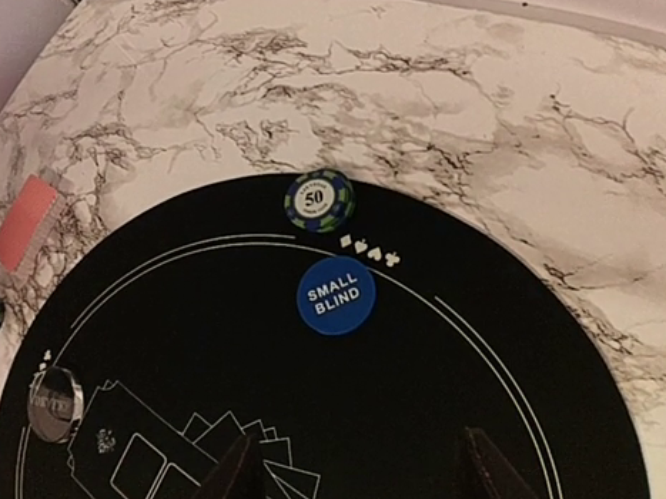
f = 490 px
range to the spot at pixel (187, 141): 39.0 cm
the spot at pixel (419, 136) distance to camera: 32.0 cm
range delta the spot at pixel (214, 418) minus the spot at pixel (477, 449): 20.5 cm
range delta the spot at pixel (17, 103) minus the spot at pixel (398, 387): 27.3 cm
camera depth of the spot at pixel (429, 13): 35.8 cm
